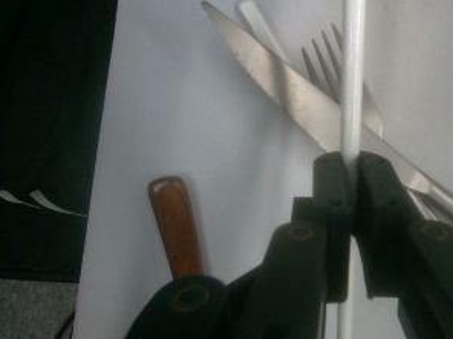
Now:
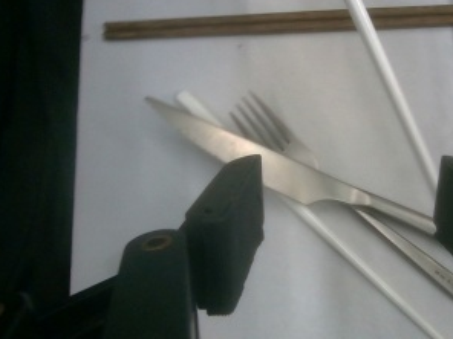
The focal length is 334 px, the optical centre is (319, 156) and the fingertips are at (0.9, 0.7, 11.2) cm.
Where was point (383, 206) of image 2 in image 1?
[441, 198]
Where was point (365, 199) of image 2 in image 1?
[425, 186]
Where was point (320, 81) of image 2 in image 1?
[416, 28]
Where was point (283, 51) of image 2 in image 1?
out of view
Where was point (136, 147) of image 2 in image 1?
[183, 61]
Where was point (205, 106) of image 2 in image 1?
[271, 27]
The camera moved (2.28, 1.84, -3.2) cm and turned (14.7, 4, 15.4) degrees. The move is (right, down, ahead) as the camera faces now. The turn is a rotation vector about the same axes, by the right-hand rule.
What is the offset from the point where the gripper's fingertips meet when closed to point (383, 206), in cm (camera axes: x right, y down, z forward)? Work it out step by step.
Match in image 1: (441, 198)
Lens distortion: small
Without the rotation = (441, 198) rotated by (-14.7, -4, -15.4) degrees = (440, 254)
Parallax in x = 440 - 383 = 57 px
Pixels from centre = 440 - 319 = 121 px
Depth = (focal length × move right - pixels from centre × move ahead) / parallax = (334 × 2.28 - 121 × (-3.2)) / 57 = (761.52 - (-387.2)) / 57 = 1148.72 / 57 = 20.2 cm
Right of the camera = (x - centre x) × depth / focal length = (383 - 319) × 20.2 / 334 = 3.9 cm
Down from the camera = (y - centre y) × depth / focal length = (206 - 156) × 20.2 / 334 = 3.0 cm
From the fingertips = (right, down, depth) - fingertips = (3.9, 3.0, 20.2) - (0.9, 0.7, 11.2) = (3.0, 2.3, 9.0) cm
Would closing now pinch that exact spot? no
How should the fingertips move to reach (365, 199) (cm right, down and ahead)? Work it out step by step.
Match in image 1: (425, 186)
Lens distortion: small
Without the rotation = (425, 186) rotated by (-14.7, -4, -15.4) degrees = (420, 246)
Parallax in x = 420 - 365 = 55 px
Pixels from centre = 420 - 319 = 101 px
Depth = (focal length × move right - pixels from centre × move ahead) / parallax = (334 × 2.28 - 101 × (-3.2)) / 55 = (761.52 - (-323.2)) / 55 = 1084.72 / 55 = 19.7 cm
Right of the camera = (x - centre x) × depth / focal length = (365 - 319) × 19.7 / 334 = 2.7 cm
Down from the camera = (y - centre y) × depth / focal length = (199 - 156) × 19.7 / 334 = 2.5 cm
From the fingertips = (right, down, depth) - fingertips = (2.7, 2.5, 19.7) - (0.9, 0.7, 11.2) = (1.8, 1.8, 8.5) cm
Would closing now pinch that exact spot? no
